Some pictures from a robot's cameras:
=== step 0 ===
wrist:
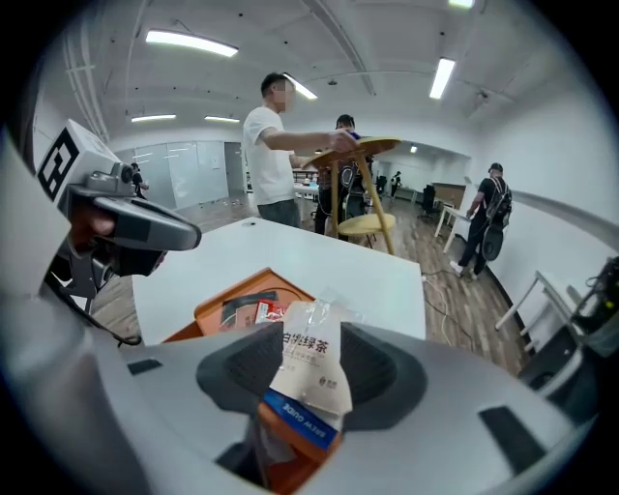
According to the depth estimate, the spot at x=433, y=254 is 2.00 metres from the camera.
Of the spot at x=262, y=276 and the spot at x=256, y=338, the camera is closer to the spot at x=256, y=338.
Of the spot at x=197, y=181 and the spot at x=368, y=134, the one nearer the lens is the spot at x=368, y=134.
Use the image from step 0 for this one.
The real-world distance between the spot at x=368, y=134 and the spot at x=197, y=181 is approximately 5.39 metres.
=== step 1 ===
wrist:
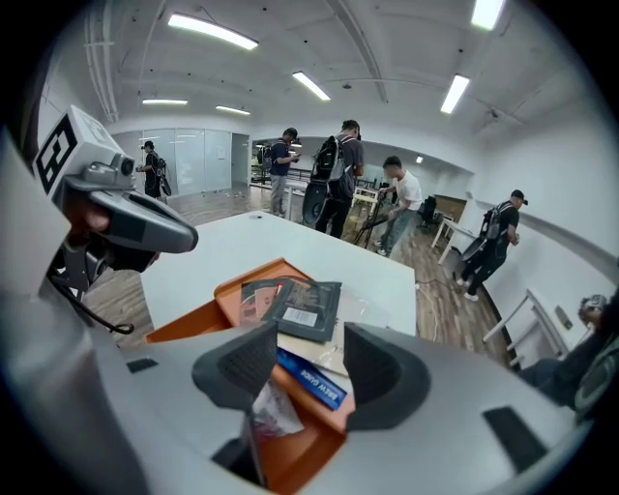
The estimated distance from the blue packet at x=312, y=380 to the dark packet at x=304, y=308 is 0.08 metres.
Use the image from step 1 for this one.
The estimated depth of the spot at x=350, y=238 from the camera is 2.48 metres.
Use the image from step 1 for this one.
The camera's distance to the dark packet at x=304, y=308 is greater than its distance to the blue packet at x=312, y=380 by 0.05 metres.
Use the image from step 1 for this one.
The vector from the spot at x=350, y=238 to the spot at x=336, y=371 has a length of 2.48 metres.
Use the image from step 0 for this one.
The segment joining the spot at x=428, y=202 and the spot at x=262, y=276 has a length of 5.22 metres.
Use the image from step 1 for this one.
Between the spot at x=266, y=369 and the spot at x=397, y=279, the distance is 0.42 metres.
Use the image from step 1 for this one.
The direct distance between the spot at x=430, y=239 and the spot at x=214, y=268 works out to 4.50 metres.
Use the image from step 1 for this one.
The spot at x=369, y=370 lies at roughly 0.07 metres from the camera.
